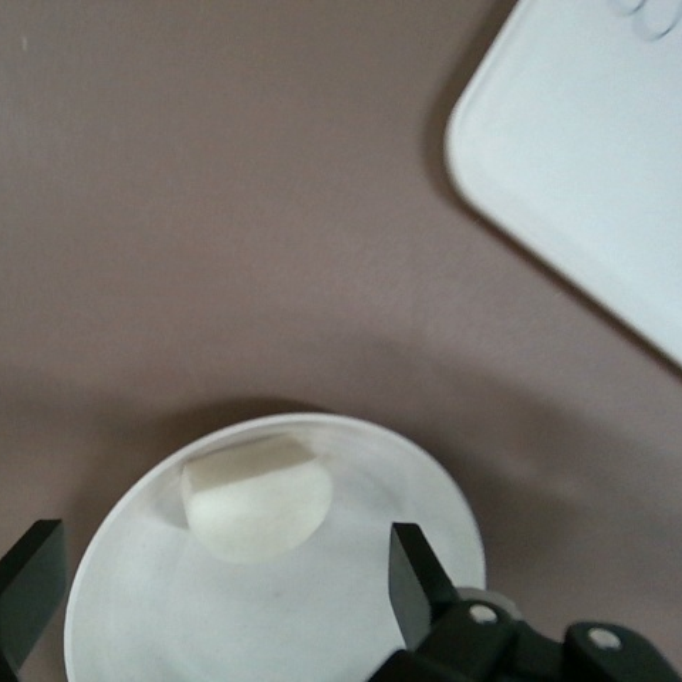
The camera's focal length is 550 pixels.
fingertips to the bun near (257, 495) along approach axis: 9.2 centimeters
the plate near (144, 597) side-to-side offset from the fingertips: 4.5 centimeters left
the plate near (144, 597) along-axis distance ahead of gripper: 8.7 centimeters
